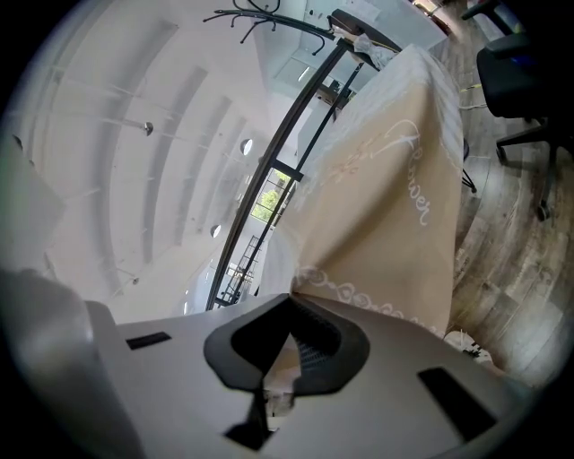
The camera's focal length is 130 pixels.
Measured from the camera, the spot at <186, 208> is 3.8 metres away.
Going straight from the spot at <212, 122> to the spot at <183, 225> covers 3.4 metres.
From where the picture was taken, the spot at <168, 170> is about 2.5 metres away.
